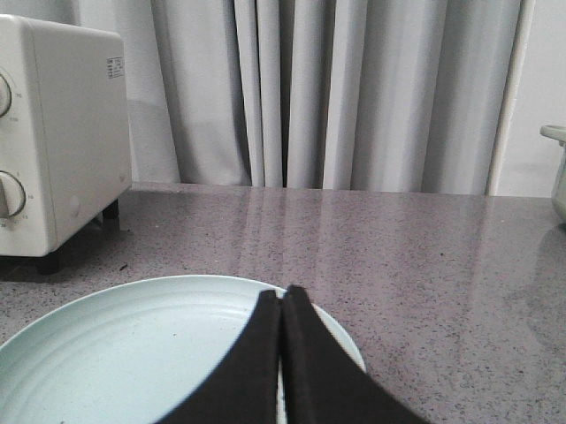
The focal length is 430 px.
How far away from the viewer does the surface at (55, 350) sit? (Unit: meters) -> 0.263
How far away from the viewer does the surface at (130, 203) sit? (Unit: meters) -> 0.567
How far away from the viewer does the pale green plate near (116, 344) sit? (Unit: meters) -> 0.275
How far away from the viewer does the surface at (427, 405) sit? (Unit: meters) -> 0.244
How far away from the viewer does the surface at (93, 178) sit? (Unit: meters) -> 0.418
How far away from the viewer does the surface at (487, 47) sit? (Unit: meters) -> 0.633
